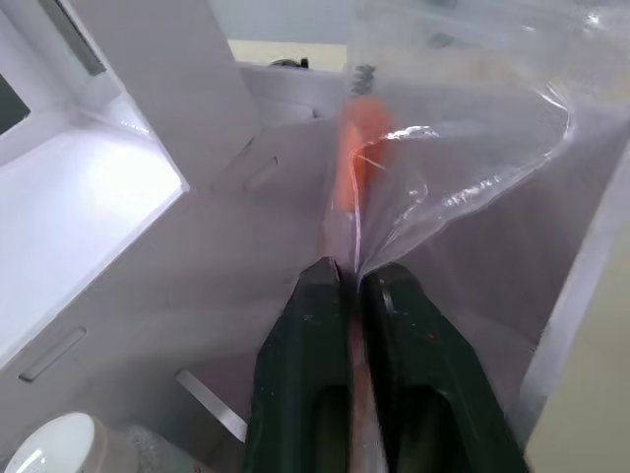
Input: Which one is farther, camera-wise: the point at (78, 144) or the point at (60, 321)? Tell me briefly.
Output: The point at (78, 144).
Input: What's the length of the vector from the point at (60, 321) to the point at (181, 331)? Round it. Tell me briefly.
Output: Around 0.04 m.
Input: i need the depth for the point at (424, 325)
Round it. Tell me briefly.
Output: 0.07 m or so.
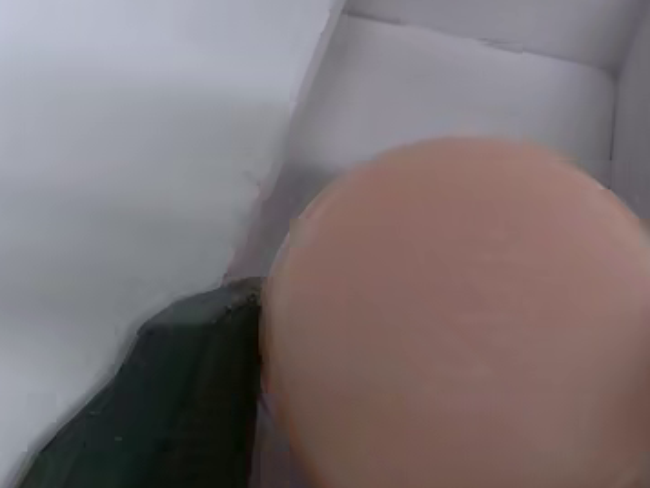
Input: Which one is farther, camera-wise: the point at (117, 175) or the point at (645, 305)? Tell me briefly.
Output: The point at (117, 175).
Input: What's the length of the vector from the point at (117, 175) to the point at (645, 305)? Round it. Tell me briefly.
Output: Around 0.08 m.
Input: i need the depth for the point at (53, 235)
Round it. Tell me briefly.
Output: 0.11 m or so.
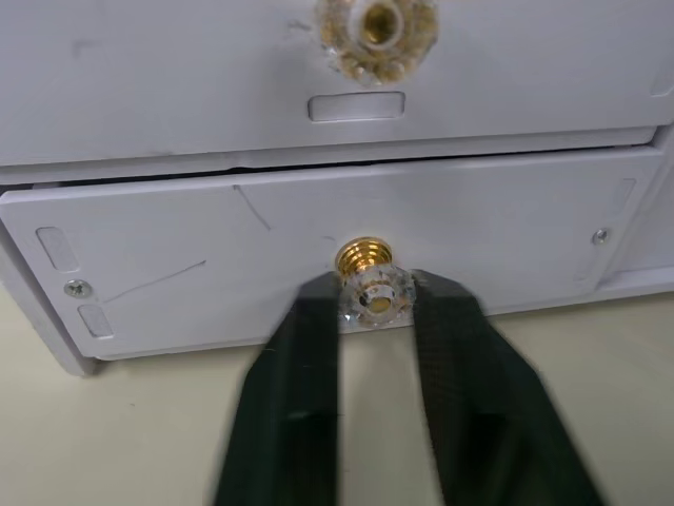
Input: Which one is farther, camera-wise: the point at (380, 261) or the point at (516, 16)? Tell me briefly.
Output: The point at (380, 261).
Input: What's the length of the vector from the point at (380, 261) to the point at (618, 197)? Round it. Tell me briefly.
Output: Around 0.06 m.
Input: i need the depth for the point at (365, 221)
Round it. Tell me briefly.
Output: 0.09 m or so.
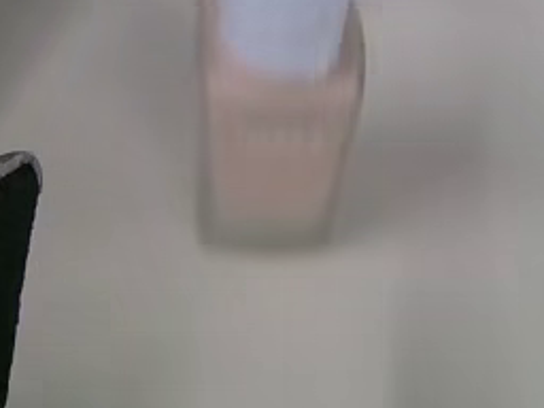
Input: Which one is farther, camera-wise: the point at (228, 90) or the point at (247, 183)? Tell me briefly.
Output: The point at (247, 183).
Input: What's the length of the vector from the point at (247, 183) to the point at (173, 251)? Round it. Tell me briefly.
Output: Around 0.03 m.
Input: i need the depth for the point at (387, 311)
Round it. Tell me briefly.
Output: 0.20 m or so.
